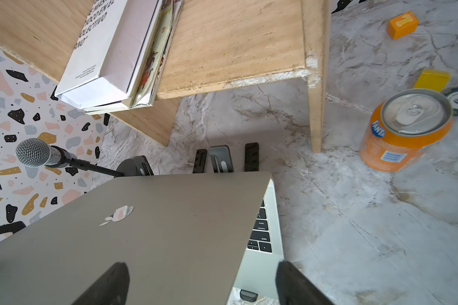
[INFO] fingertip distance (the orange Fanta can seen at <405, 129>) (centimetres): 26
